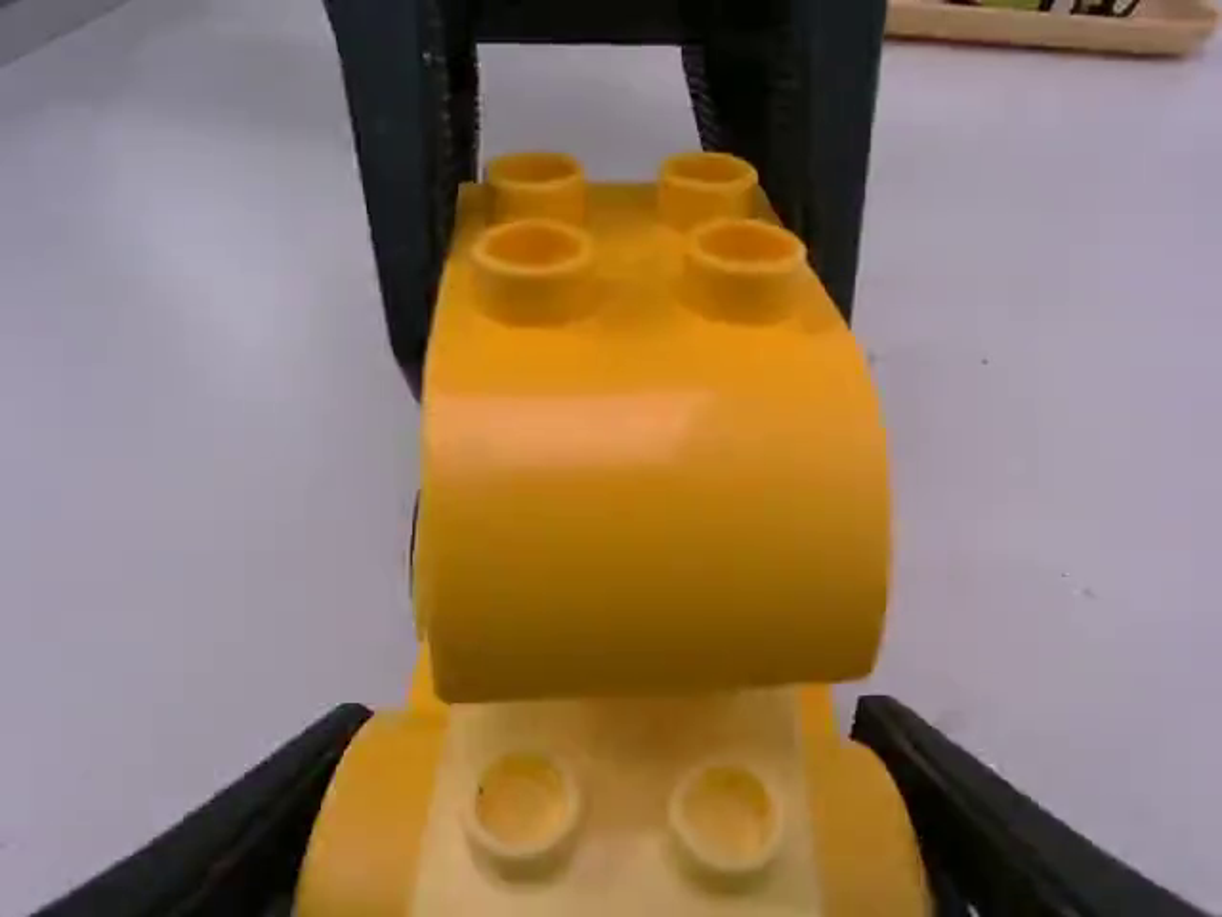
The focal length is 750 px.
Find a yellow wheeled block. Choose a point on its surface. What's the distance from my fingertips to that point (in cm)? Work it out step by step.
Where the fingertips would meet: at (618, 742), depth ≈ 9.5 cm
Yellow wheeled block: at (655, 469), depth ≈ 5.1 cm
Forward = object depth - fingertip depth = 5.1 - 9.5 = -4.4 cm
Right of the fingertips ≈ 0.2 cm
Down from the fingertips ≈ -3.5 cm
Straight-line distance = √(forward² + right² + down²) = √((-4.4)² + 0.2² + (-3.5)²) = 5.6 cm
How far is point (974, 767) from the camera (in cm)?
7.1
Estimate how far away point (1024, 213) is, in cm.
22.8
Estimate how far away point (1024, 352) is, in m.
0.177
